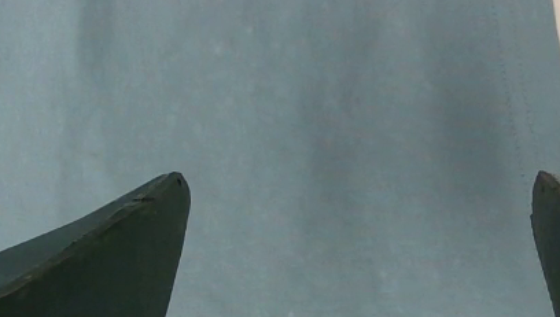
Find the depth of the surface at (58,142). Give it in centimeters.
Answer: 24.4 cm.
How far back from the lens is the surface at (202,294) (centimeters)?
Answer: 23.5 cm.
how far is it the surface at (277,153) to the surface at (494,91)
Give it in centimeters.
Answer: 8.7 cm.
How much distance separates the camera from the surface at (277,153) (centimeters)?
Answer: 23.1 cm.
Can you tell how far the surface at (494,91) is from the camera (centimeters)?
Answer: 21.7 cm.
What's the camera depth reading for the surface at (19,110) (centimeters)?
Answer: 24.7 cm.
